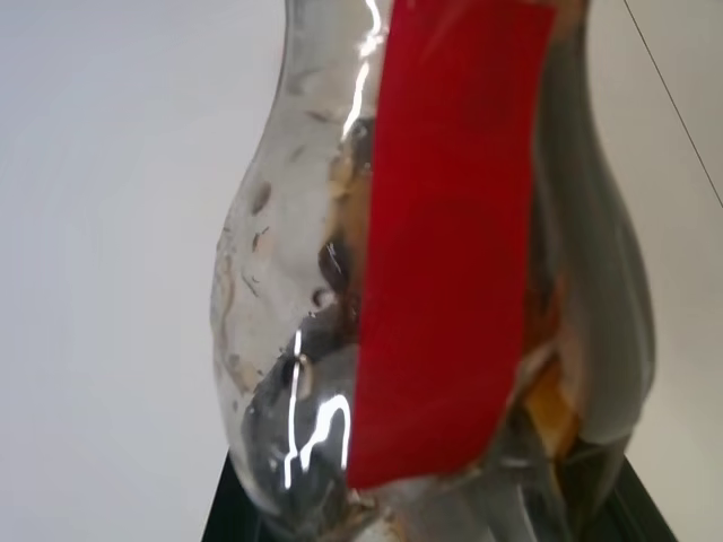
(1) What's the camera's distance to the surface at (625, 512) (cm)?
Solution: 6.2 cm.
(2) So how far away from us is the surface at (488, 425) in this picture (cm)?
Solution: 6.6 cm.
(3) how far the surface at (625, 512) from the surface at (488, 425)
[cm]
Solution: 2.2 cm.
